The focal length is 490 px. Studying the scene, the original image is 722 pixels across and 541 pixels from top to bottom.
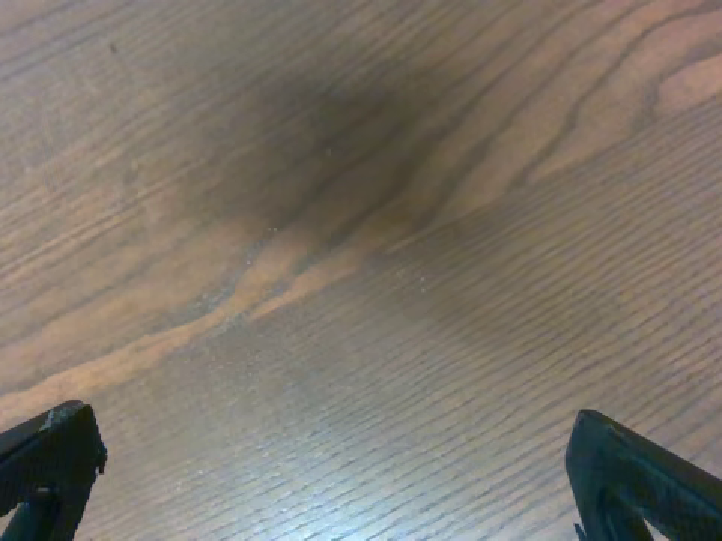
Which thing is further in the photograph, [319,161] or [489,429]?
[319,161]

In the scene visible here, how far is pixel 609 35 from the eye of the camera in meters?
0.25

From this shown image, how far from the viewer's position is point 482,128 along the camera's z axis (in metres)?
0.25

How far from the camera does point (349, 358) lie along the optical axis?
0.23 metres

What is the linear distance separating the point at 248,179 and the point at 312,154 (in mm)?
35

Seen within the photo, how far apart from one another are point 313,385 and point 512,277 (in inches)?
4.21

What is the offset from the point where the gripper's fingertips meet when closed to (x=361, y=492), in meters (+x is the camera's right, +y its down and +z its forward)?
(0.007, 0.067, 0.129)

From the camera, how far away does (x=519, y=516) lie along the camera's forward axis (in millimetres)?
219

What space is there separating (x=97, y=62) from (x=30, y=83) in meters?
0.04

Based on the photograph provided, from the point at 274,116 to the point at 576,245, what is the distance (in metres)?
0.16

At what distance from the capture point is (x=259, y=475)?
22.7 cm

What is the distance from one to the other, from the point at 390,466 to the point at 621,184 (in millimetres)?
171

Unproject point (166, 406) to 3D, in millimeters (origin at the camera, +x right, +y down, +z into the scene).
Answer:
(-96, 67, 235)

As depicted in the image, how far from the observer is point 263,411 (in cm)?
23.2

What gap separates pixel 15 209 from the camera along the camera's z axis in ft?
0.84

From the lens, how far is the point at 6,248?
252 mm

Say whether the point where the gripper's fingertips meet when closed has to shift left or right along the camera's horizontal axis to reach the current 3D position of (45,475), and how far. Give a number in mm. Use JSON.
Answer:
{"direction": "left", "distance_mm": 45}

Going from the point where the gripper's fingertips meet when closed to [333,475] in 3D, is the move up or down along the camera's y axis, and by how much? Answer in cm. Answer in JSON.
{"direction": "down", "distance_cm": 6.1}

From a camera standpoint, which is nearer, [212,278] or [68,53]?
[212,278]

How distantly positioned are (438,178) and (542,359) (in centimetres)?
9.8

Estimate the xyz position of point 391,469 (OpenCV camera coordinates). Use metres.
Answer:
(0.014, 0.091, 0.225)

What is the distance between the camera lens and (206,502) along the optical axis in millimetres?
227

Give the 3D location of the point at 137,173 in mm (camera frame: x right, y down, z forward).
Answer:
(-120, -52, 254)

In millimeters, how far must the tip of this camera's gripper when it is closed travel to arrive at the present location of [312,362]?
141
